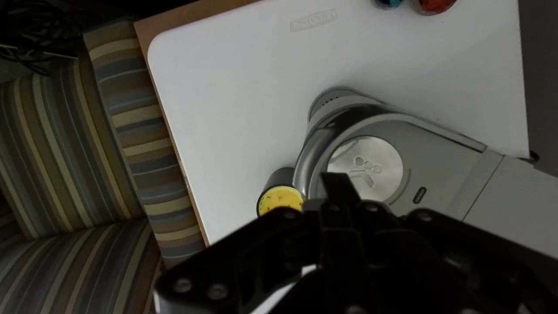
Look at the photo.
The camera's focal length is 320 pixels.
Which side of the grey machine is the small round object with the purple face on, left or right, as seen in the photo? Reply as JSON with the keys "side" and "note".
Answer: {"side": "left", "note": "The small round object's face is yellow, not purple."}
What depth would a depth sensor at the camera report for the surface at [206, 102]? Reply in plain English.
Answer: Somewhere near 58.1 centimeters.
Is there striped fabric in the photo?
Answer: Yes, on the left.
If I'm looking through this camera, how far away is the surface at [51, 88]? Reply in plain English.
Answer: About 87.2 centimeters.
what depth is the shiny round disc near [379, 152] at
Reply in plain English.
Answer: Looks like 25.4 centimeters.
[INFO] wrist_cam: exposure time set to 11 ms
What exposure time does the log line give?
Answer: 11 ms
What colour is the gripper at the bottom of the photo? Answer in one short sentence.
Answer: The gripper is black.
